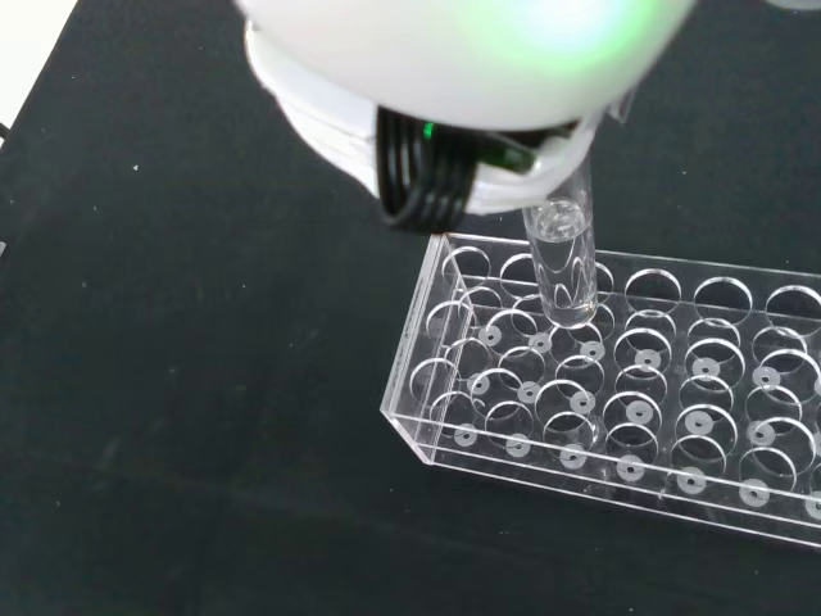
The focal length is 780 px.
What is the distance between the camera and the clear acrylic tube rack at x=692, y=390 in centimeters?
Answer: roughly 33.5 cm
